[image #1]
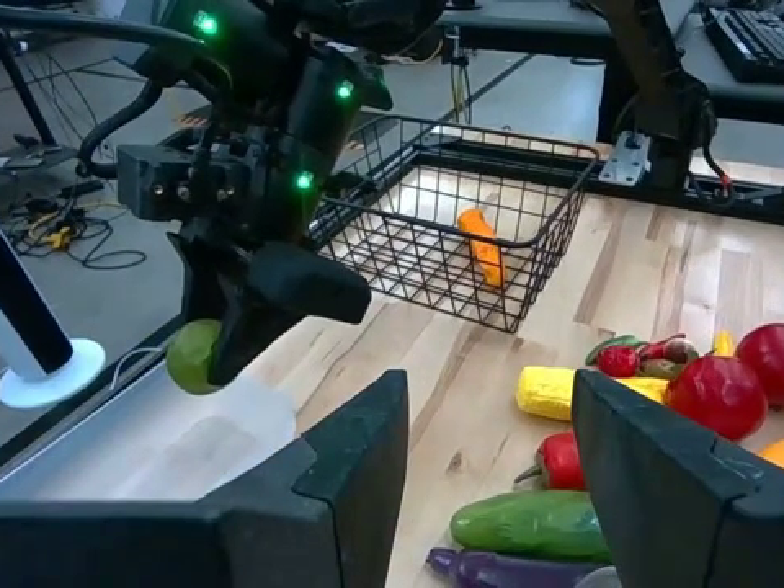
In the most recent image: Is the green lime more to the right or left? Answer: Left.
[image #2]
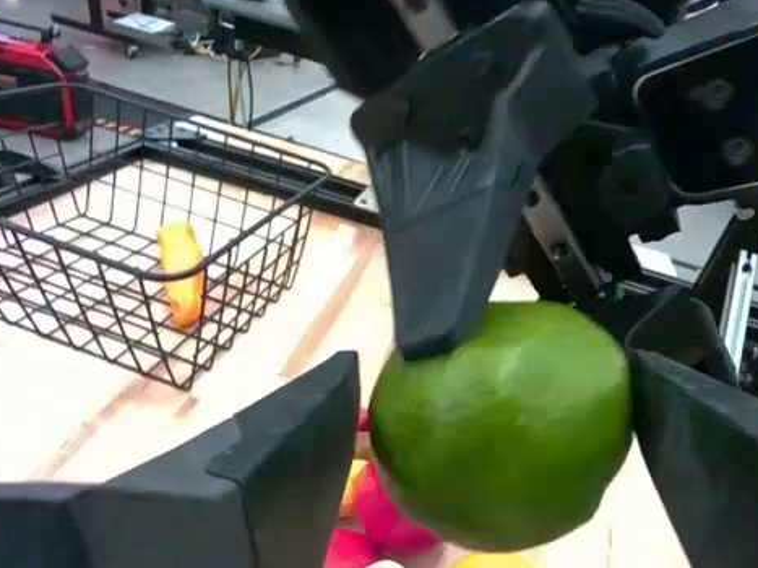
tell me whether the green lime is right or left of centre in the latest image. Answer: Right.
